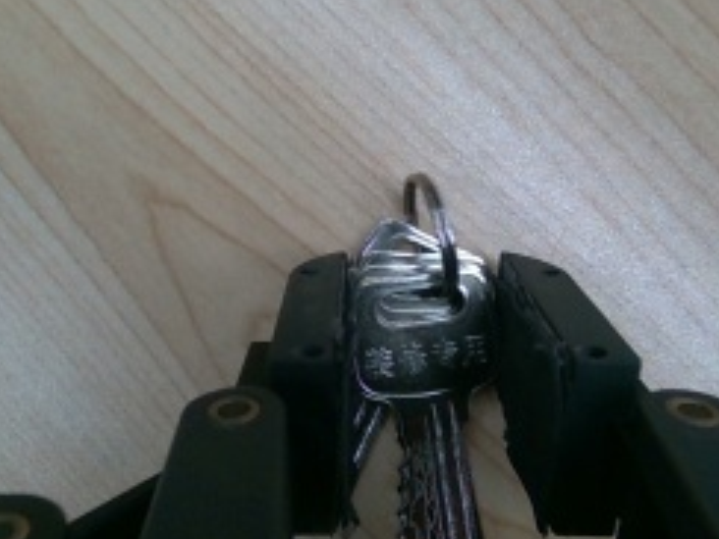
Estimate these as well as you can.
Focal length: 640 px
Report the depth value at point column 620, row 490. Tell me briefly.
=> About 7.2 cm.
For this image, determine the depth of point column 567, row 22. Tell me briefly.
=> Somewhere near 11.2 cm.
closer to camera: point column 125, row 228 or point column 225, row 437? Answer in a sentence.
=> The closer one is point column 225, row 437.
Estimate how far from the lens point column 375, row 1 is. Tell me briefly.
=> Looks like 11.3 cm.
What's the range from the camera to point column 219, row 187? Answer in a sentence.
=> It's roughly 11.4 cm from the lens.
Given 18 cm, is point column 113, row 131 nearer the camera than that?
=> Yes.
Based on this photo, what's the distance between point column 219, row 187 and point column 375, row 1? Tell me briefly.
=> Close to 4.3 cm.
